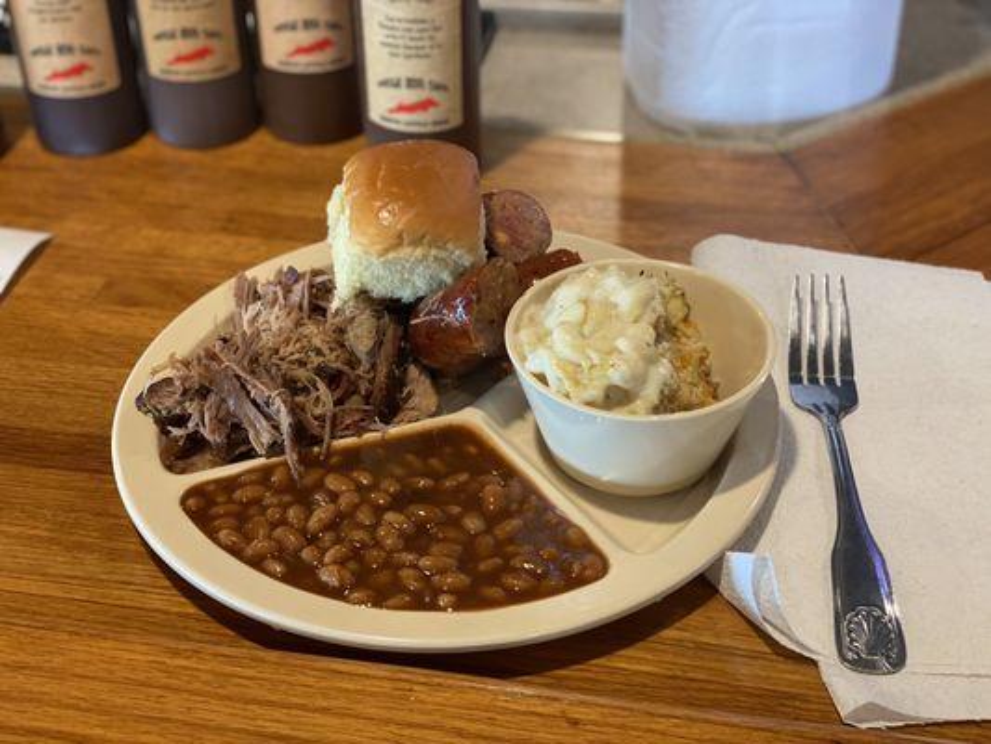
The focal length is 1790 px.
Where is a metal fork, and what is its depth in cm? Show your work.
Pixel: (852, 540)
Opposite edges: (811, 276), (878, 674)
Span in the image = √((878 − 811)² + (674 − 276)²) = 404 px
Real span ≈ 14.6 cm
Depth = focal length × real span / span in the image = 1790 × 14.6 / 404 = 64.7 cm
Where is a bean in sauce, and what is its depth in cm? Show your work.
Pixel: (402, 527)
Opposite edges: (183, 504), (603, 557)
Span in the image = √((603 − 183)² + (557 − 504)²) = 423 px
Real span ≈ 15.2 cm
Depth = focal length × real span / span in the image = 1790 × 15.2 / 423 = 64.3 cm
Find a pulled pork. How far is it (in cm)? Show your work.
Pixel: (287, 376)
Opposite edges: (142, 410), (402, 346)
Span in the image = √((402 − 142)² + (410 − 346)²) = 268 px
Real span ≈ 10.4 cm
Depth = focal length × real span / span in the image = 1790 × 10.4 / 268 = 69.5 cm
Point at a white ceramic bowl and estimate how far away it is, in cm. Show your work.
Pixel: (655, 434)
Opposite edges: (556, 460), (766, 317)
Span in the image = √((766 − 556)² + (460 − 317)²) = 254 px
Real span ≈ 9.2 cm
Depth = focal length × real span / span in the image = 1790 × 9.2 / 254 = 64.8 cm
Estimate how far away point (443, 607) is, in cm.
61.2
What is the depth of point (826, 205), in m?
0.884
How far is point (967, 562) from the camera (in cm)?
64.7
